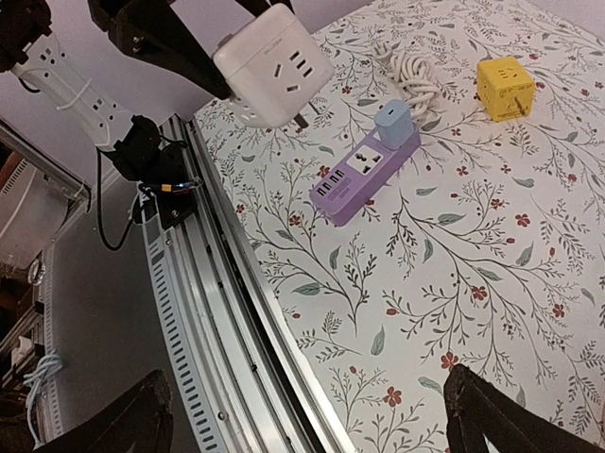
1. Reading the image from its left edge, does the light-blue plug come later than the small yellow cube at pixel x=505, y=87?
no
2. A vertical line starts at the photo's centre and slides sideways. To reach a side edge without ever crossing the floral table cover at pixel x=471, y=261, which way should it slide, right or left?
left
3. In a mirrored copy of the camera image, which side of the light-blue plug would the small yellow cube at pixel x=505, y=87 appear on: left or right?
left
